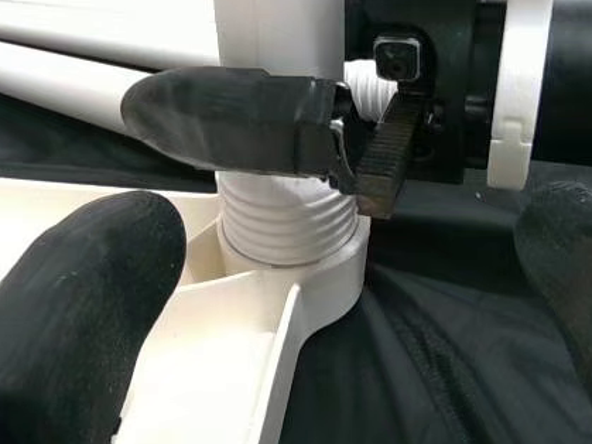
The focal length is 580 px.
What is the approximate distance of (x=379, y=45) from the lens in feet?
0.49

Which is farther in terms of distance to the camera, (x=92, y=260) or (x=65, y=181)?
(x=65, y=181)

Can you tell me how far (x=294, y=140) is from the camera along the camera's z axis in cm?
14.4

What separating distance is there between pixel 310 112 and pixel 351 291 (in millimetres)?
92

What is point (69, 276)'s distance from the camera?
6.8 cm

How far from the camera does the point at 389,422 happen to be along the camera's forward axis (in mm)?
185

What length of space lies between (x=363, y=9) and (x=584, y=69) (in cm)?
6.1

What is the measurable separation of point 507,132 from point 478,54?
22 millimetres

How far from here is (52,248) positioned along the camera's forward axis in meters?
0.07

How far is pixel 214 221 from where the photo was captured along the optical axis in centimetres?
21.8

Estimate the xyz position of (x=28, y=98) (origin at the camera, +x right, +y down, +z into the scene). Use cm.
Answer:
(-17.0, -7.9, 36.3)

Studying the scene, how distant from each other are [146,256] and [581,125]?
120 mm

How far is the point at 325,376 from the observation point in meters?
0.20

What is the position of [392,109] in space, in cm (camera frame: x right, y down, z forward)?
(2.6, -3.1, 15.5)

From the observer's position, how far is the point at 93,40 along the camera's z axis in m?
0.39

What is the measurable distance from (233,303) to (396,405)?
6.3cm

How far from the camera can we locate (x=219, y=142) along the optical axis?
164 mm

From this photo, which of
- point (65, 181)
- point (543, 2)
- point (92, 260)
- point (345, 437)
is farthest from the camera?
point (65, 181)

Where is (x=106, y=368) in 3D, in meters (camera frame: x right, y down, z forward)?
(-0.023, 0.018, 0.073)

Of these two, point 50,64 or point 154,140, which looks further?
point 50,64

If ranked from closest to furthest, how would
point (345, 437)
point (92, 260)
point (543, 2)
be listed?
1. point (92, 260)
2. point (543, 2)
3. point (345, 437)

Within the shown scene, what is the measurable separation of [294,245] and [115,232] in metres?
0.11

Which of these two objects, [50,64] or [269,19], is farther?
[50,64]
